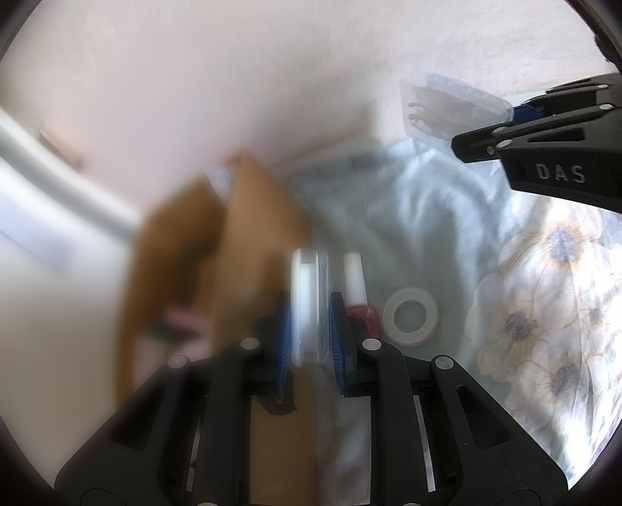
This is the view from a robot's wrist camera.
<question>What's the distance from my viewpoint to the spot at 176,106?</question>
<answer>20.2 centimeters.</answer>
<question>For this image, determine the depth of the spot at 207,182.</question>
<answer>24.6 centimeters.</answer>
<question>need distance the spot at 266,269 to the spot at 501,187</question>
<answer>27.2 centimeters.</answer>
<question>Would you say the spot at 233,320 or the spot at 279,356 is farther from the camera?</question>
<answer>The spot at 233,320.</answer>
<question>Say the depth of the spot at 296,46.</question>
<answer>16.4 centimeters.</answer>
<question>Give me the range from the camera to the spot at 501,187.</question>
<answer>20.4 centimeters.</answer>
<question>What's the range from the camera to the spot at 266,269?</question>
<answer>20.2 centimeters.</answer>
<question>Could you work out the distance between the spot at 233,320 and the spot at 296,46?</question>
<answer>24.3 centimeters.</answer>
